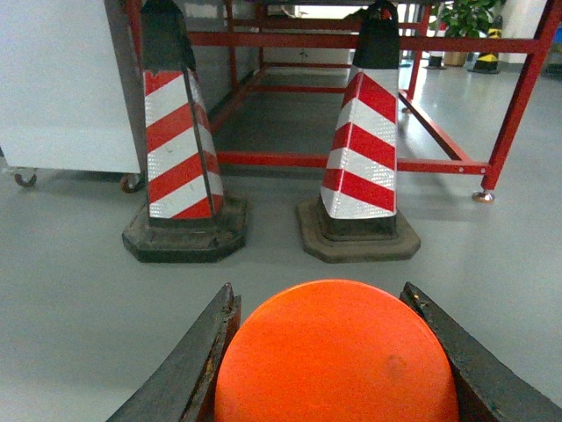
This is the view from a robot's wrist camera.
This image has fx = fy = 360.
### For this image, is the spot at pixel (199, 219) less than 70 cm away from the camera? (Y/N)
N

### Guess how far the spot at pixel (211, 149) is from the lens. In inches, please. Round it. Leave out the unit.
41

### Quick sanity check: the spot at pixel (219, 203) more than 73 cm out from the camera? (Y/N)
Y

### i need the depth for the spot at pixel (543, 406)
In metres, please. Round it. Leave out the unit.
0.06

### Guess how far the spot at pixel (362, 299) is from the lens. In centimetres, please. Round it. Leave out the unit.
7

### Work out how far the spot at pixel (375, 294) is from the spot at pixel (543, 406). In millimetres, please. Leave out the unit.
33

